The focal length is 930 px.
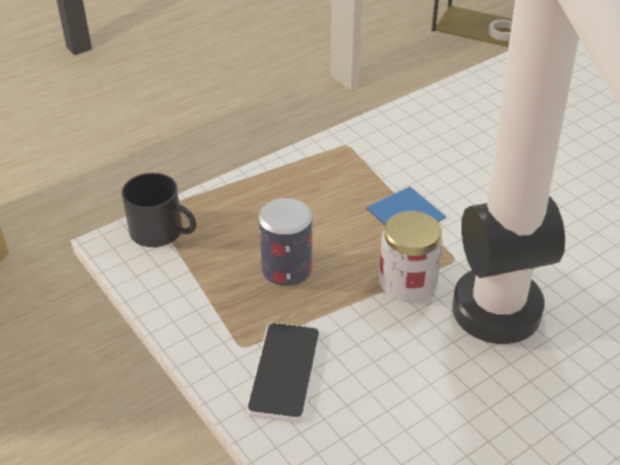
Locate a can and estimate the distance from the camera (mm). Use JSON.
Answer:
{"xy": [286, 242], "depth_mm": 1267}

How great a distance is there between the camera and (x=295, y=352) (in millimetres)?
1231

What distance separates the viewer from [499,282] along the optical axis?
1.207m

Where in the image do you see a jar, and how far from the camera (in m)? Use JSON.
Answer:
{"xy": [410, 256], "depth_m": 1.251}

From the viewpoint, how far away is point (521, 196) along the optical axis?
43.73 inches

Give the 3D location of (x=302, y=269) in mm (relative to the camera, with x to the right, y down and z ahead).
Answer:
(-10, 53, 1315)

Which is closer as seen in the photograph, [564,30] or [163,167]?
[564,30]

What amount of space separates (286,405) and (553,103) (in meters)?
0.490

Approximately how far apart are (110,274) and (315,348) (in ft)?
1.094

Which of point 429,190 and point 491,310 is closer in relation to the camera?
point 491,310

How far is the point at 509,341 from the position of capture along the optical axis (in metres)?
1.243

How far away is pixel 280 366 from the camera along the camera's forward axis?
1.213 m

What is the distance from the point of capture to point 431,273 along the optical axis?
1279 mm

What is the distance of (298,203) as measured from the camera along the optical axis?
129.7 centimetres

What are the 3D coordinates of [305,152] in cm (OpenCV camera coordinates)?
(-0.8, -13.5, 156.2)

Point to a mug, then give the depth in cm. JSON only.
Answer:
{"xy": [155, 219], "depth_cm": 135.5}

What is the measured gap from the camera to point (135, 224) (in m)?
1.367

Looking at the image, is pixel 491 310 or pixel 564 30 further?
pixel 491 310

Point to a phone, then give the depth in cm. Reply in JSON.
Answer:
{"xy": [283, 372], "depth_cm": 120.6}

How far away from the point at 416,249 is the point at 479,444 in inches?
10.58

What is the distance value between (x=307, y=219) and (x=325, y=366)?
0.203 metres
